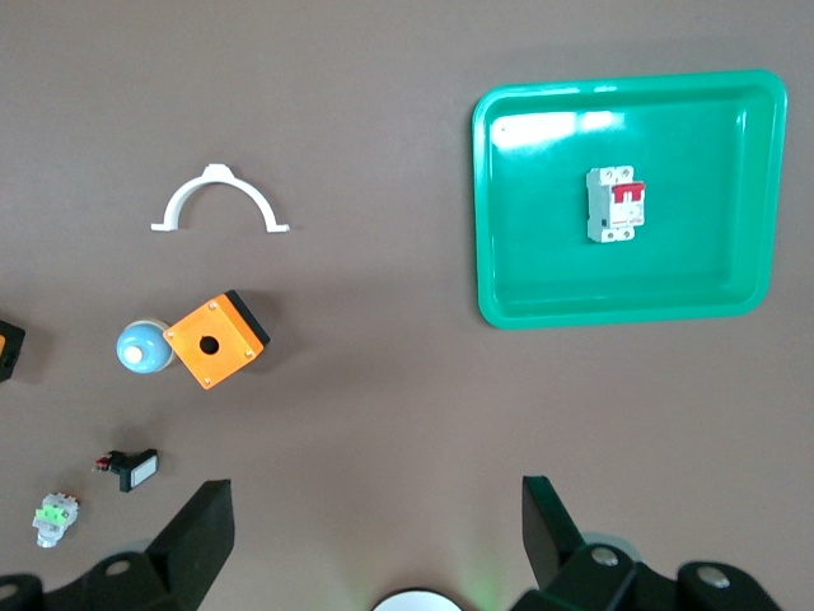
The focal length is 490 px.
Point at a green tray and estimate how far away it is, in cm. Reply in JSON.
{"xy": [534, 255], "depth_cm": 57.3}
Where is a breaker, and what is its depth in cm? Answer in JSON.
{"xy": [617, 205], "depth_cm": 49.6}
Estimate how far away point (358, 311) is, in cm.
58.8
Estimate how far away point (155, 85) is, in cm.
53.2
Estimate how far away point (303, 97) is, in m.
0.535
